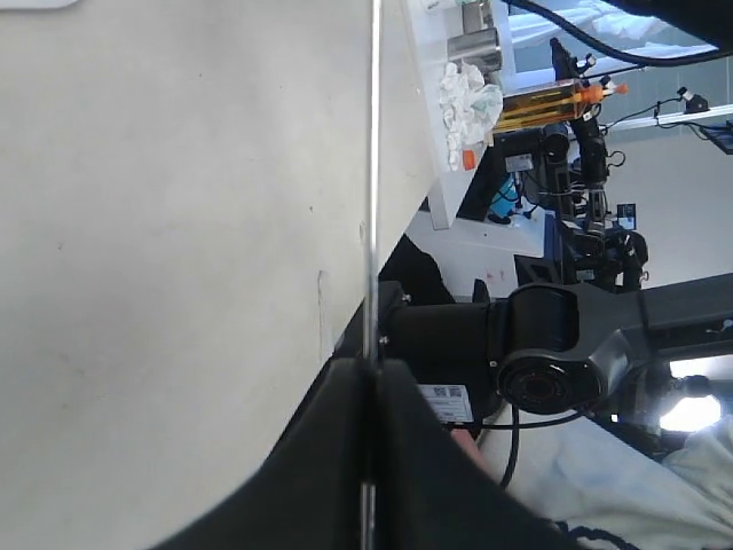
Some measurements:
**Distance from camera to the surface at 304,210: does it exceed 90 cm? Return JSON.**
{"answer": false}

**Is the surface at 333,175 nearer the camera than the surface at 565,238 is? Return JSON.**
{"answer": true}

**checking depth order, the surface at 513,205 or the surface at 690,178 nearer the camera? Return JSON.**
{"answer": "surface at 513,205"}

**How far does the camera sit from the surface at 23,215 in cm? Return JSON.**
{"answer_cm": 20.9}

